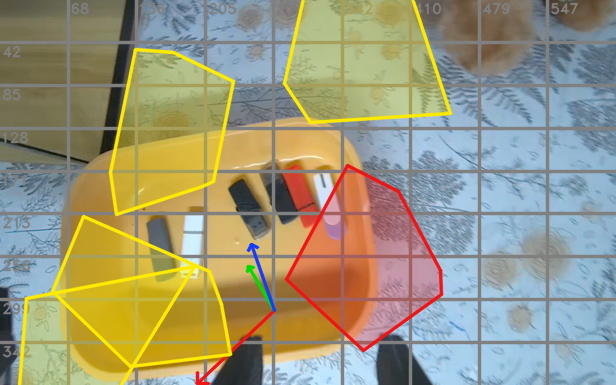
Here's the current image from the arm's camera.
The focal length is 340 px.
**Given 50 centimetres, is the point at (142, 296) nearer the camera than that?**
yes

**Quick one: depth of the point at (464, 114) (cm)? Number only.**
31.7

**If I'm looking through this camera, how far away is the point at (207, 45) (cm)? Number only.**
36.5

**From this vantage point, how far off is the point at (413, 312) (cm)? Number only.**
30.7

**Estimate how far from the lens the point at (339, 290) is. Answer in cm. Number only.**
31.4

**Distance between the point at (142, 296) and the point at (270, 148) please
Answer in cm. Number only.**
18.0

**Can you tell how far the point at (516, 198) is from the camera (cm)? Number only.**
30.4

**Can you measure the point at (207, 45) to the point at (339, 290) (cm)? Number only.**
27.3

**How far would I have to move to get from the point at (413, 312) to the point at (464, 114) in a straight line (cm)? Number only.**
17.6

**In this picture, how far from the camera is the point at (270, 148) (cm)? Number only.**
31.4

